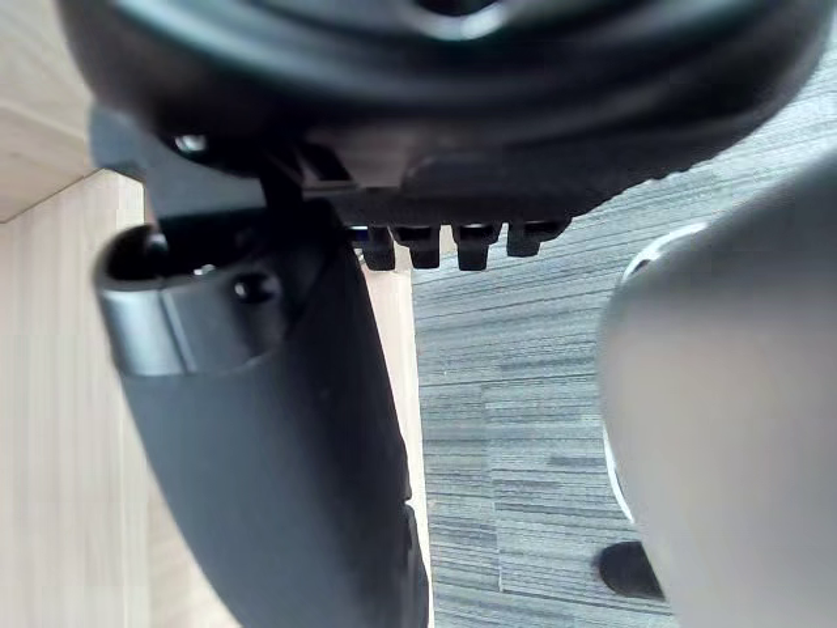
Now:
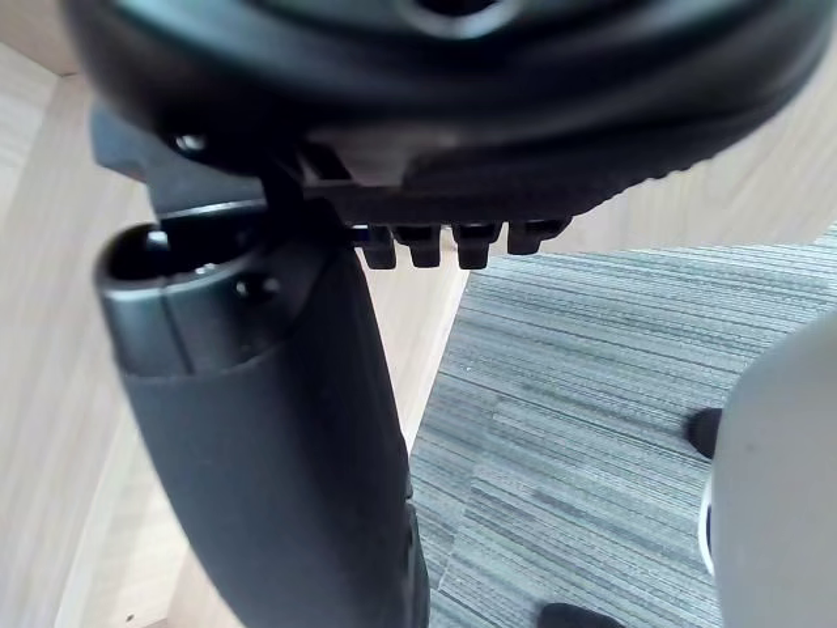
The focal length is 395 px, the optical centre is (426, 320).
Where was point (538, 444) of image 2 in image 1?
[534, 414]
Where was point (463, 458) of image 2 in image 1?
[474, 456]
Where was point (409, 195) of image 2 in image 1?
on the gripper
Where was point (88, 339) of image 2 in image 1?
[57, 491]
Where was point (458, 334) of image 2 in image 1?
[423, 345]
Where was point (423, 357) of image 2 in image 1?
[400, 379]
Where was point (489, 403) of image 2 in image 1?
[476, 396]
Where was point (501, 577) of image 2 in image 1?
[552, 552]
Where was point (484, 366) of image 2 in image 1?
[459, 364]
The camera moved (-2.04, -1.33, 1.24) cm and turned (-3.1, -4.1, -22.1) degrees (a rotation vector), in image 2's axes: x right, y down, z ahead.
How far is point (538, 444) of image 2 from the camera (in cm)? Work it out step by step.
In image 1: (534, 414)
Lens distortion: small
With the camera's turn undone = (534, 414) rotated by (3.1, 4.1, 22.1) degrees = (523, 433)
Parallax in x = 523 − 538 = -15 px
Pixels from centre = 523 − 426 = 97 px
Depth = (focal length × move right − pixels from centre × move ahead) ÷ parallax = (395 × (-2.04) − 97 × 1.24) ÷ (-15) = (-805.8 − 120.28) ÷ (-15) = -926.08 ÷ (-15) = 61.7 cm
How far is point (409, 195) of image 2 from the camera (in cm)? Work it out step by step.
In image 1: it moves with the camera, so can't triangulate
Estimated depth ≈ 6.4 cm
